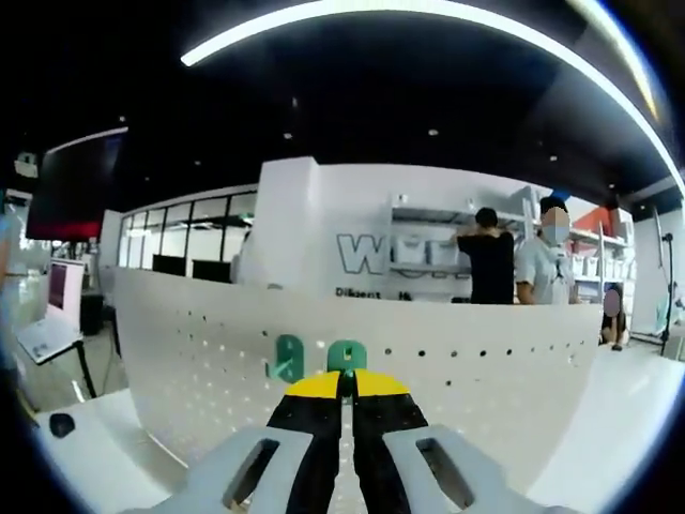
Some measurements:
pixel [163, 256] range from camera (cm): 215.2
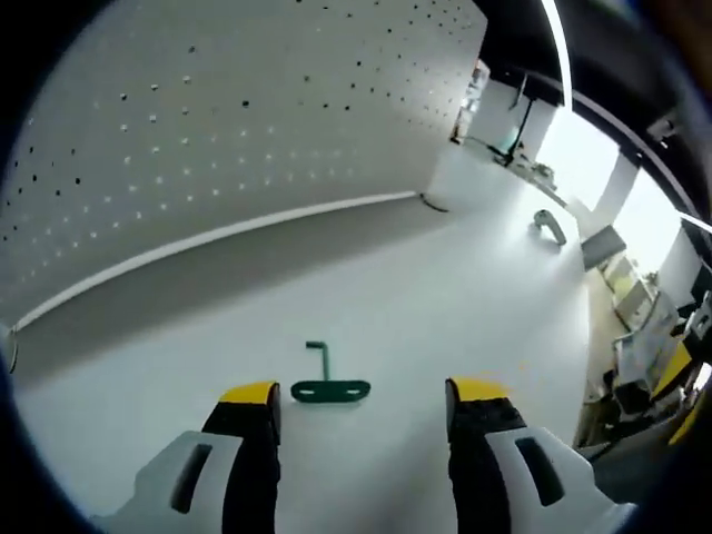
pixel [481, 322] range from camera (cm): 20.2
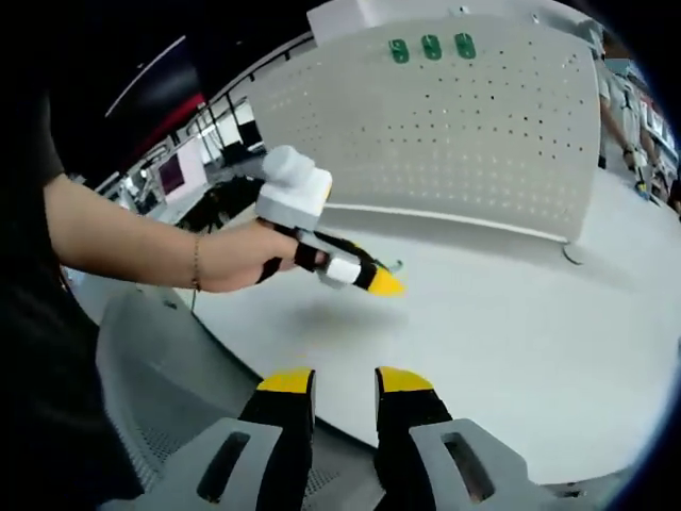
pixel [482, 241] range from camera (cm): 32.7
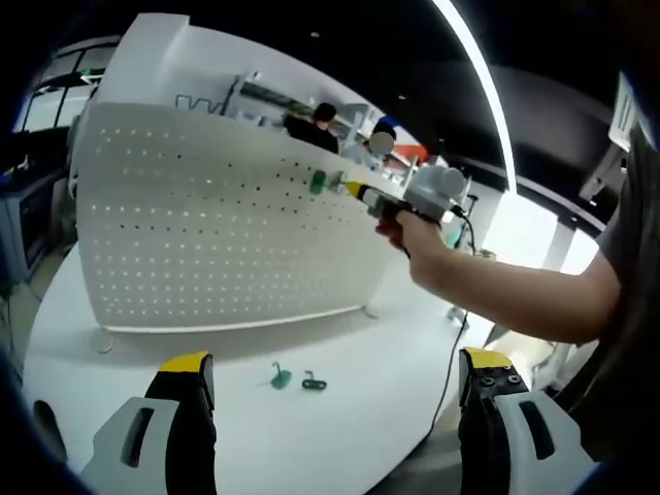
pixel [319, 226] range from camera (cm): 41.5
